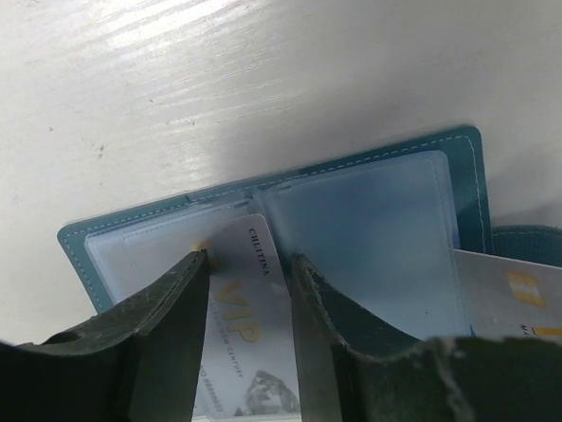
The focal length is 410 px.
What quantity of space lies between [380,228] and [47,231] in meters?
0.129

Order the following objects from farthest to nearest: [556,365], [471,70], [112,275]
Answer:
[112,275] → [471,70] → [556,365]

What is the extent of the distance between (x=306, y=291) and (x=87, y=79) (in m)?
0.101

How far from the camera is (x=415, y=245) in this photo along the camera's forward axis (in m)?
0.140

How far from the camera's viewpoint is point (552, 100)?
0.423 ft

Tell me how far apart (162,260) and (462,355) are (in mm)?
134

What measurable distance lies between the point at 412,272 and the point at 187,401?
0.085 metres

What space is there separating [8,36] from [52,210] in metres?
0.063

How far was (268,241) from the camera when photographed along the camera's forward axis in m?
0.142

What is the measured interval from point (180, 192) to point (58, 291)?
7.7 cm

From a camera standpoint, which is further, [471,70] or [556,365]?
[471,70]

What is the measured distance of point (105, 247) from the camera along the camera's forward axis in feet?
0.524

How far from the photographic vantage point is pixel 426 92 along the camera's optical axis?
130 mm

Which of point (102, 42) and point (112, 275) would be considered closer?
point (102, 42)

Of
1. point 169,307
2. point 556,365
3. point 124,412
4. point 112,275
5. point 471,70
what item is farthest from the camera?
point 112,275

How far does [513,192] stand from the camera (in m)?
0.143

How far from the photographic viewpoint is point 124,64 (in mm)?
132

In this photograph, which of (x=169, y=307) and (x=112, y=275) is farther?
(x=112, y=275)

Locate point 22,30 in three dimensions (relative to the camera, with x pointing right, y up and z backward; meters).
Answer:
(-0.084, 0.058, -0.129)

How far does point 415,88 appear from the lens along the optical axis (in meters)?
0.130

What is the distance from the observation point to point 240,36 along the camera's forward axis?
12.6cm

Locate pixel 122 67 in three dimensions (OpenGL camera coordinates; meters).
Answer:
(-0.052, 0.047, -0.132)

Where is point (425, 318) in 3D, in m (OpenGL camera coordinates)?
(0.052, -0.039, -0.152)
